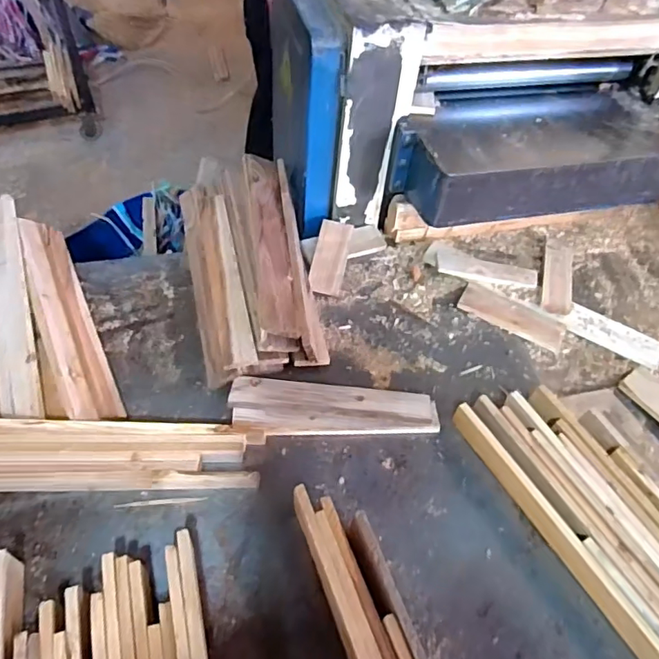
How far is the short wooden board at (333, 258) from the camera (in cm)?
110.9
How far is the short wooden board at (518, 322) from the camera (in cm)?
104.8
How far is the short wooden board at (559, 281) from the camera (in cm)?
113.8
